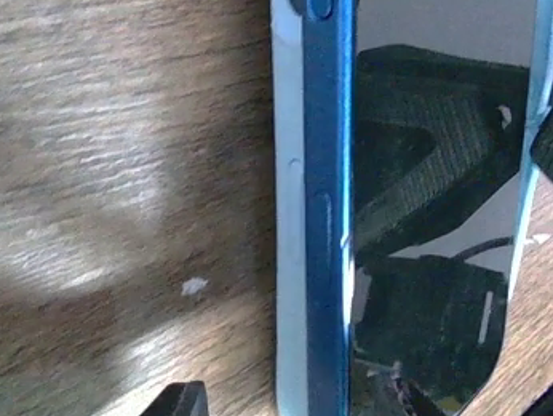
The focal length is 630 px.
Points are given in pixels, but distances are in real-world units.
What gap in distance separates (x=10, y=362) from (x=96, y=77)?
4.1 centimetres

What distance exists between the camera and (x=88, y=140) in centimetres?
8.6

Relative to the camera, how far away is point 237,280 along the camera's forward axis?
11.2cm

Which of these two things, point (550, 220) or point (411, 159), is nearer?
point (411, 159)

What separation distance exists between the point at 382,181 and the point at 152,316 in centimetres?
4.4

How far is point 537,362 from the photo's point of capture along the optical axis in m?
0.226

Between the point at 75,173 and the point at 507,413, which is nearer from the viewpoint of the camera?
the point at 75,173

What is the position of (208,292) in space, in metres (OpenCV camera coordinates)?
(-0.012, 0.014, 0.109)

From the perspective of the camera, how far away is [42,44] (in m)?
0.078

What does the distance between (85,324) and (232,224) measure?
0.029m

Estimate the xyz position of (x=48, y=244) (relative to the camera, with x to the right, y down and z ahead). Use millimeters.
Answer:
(-31, 5, 86)

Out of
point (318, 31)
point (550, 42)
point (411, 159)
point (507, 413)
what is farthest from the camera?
point (507, 413)

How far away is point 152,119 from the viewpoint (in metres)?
0.091

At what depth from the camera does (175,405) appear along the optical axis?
0.083 meters

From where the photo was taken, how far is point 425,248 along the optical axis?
0.389ft

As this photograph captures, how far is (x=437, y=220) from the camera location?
11.9 cm

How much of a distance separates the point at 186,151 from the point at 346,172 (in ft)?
0.084
